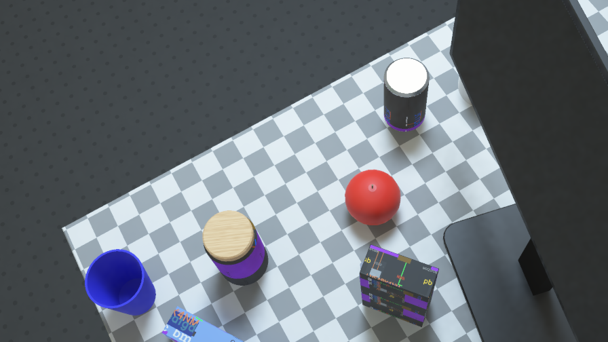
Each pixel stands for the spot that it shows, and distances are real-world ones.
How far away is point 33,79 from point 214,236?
131.1cm

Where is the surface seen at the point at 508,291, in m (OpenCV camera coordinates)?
(0.291, 0.171, 1.067)

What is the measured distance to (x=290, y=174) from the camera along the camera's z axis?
1181 mm

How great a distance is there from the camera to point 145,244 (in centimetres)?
115.8

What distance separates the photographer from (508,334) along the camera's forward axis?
1.043m

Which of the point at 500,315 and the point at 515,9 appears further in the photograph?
the point at 500,315

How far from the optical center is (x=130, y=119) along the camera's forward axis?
79.58 inches

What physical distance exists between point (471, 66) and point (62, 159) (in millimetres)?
1331

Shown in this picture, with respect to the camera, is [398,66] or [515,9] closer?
[515,9]

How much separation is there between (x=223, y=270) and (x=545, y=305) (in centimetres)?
45.4

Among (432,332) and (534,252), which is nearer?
(534,252)

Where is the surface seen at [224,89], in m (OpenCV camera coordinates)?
(-0.214, -0.219, 2.029)

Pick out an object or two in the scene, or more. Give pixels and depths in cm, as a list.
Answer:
- can [405,93]: 108.1 cm
- cup [120,283]: 112.2 cm
- jar [235,248]: 99.8 cm
- box [397,285]: 92.0 cm

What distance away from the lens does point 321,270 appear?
3.659ft

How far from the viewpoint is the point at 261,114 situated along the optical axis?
6.525ft

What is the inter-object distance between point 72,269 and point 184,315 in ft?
2.954

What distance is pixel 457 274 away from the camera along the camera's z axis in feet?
3.555

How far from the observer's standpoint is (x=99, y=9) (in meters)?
2.175
